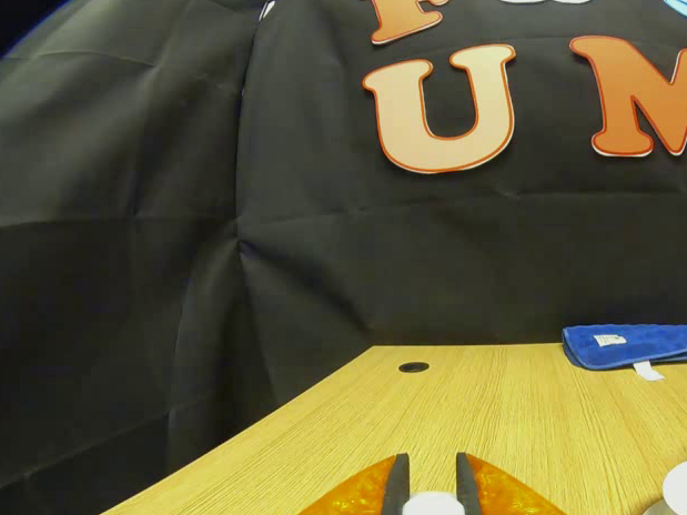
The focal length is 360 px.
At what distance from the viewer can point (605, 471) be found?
0.649ft

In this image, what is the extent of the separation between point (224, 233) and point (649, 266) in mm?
847

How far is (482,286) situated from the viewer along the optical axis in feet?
2.198

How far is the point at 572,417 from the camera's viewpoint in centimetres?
31.9

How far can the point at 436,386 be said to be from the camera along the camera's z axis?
504 mm

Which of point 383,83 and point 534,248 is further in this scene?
point 383,83

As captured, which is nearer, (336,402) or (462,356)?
(336,402)

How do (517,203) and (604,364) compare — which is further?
(517,203)

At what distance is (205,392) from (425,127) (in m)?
0.722

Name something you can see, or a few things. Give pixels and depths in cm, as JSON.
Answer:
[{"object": "wooden table", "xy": [518, 415], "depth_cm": 35.8}, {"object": "folded blue towel", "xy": [656, 342], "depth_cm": 42.1}]

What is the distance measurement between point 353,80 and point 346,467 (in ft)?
2.707

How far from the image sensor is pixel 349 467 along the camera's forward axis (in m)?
0.296

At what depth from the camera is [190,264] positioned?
621 mm

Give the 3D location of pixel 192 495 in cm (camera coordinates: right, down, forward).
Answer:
(-16.6, 24.1, 24.8)

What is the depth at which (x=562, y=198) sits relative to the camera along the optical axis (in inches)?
22.32

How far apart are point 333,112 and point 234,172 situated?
0.261 m

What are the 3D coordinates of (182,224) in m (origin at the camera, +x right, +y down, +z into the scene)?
(-0.301, -0.077, 0.612)

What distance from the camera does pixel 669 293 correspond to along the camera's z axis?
0.463 metres
